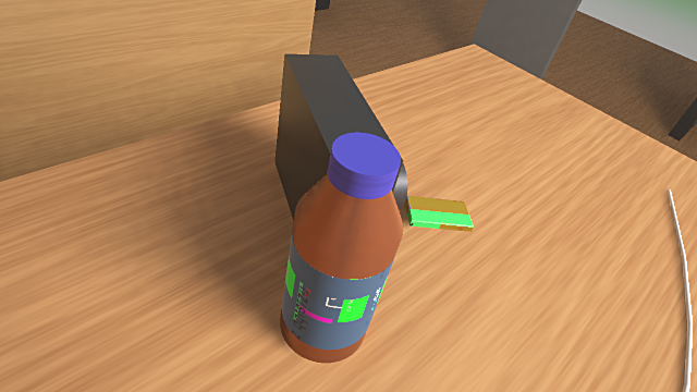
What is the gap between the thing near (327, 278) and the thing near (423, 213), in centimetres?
8.6

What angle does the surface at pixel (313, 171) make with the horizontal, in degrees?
90

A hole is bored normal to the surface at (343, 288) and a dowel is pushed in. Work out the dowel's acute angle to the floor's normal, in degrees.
90

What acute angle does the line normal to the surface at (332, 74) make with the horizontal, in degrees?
90

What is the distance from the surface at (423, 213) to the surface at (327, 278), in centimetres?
16.7

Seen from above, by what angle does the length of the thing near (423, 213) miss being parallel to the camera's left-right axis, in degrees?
3

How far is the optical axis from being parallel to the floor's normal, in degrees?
49

